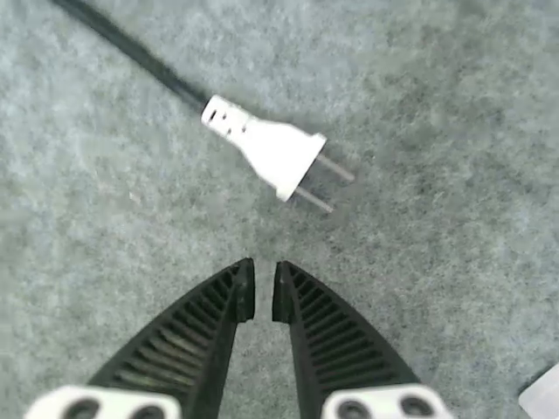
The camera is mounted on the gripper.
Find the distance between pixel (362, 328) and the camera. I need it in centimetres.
9.8 centimetres or so.
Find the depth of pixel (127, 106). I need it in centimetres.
Close to 13.4 centimetres.
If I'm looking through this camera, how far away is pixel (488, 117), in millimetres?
About 141 millimetres.
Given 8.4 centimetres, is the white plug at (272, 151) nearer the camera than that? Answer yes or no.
No.
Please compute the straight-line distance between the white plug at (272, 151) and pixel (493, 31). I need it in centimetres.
Looks like 8.8 centimetres.
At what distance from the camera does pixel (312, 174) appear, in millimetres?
I'd estimate 140 millimetres.
